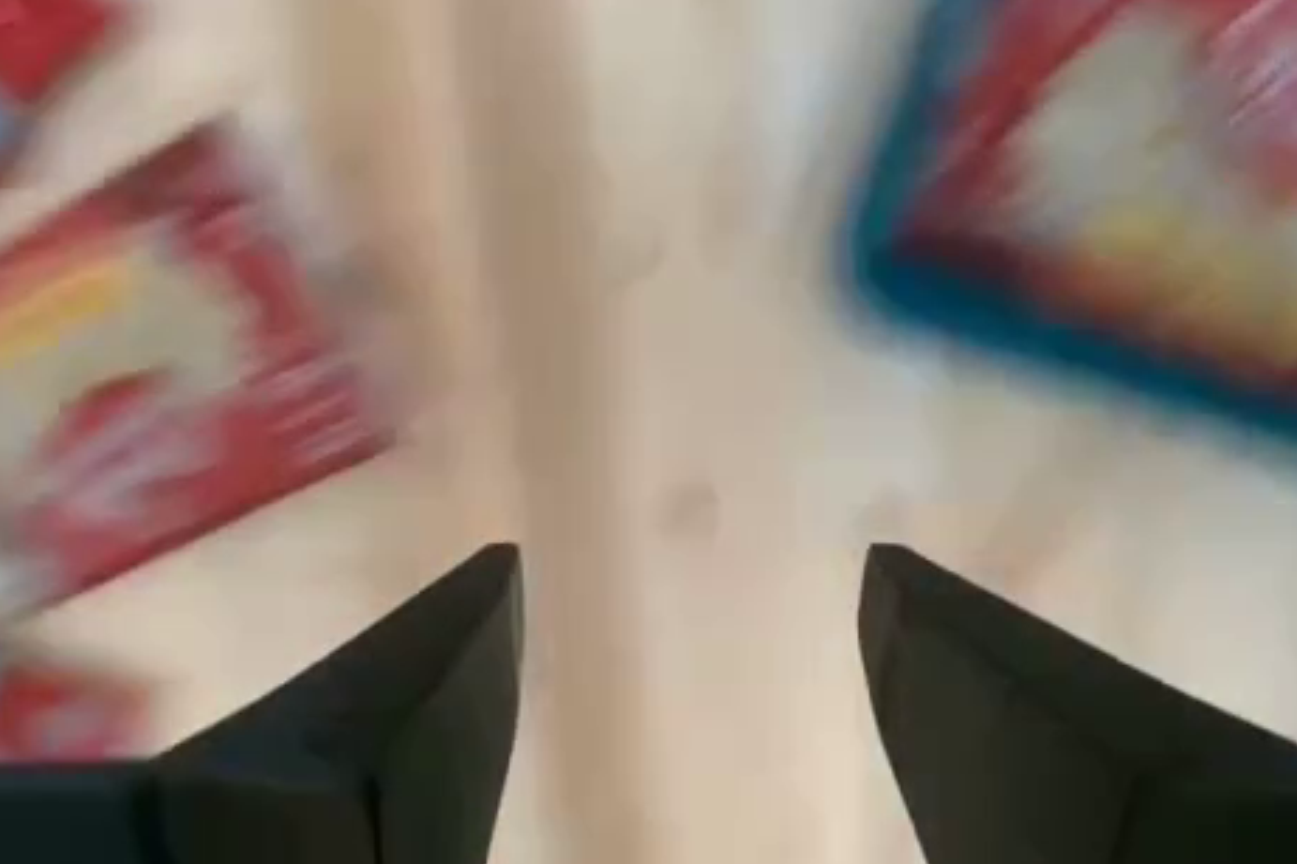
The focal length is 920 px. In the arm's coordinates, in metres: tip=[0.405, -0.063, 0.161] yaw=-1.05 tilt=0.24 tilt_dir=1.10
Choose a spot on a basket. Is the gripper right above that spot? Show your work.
Basket: at (1166, 170)
Where the gripper would land: (708, 406)
Offset right in the image ~ 0.117 m
Offset up in the image ~ 0.065 m
Image right, in the arm's axes = (cos(yaw), sin(yaw)) = (cos(-1.05), sin(-1.05)) = (0.498, -0.867)
Image up, in the arm's axes = (-sin(yaw), cos(yaw)) = (0.867, 0.498)
Move = offset right * image right + offset up * image up = 0.117 * (0.498, -0.867) + 0.065 * (0.867, 0.498) = (0.115, -0.069) m
New position = tip + move = (0.405, -0.063) + (0.115, -0.069) = (0.520, -0.132) m
Distance to move = sqrt(0.115**2 + (-0.069)**2) = 0.134 m
Lined up (within 0.02 m)? 0.134 >= 0.02, so no
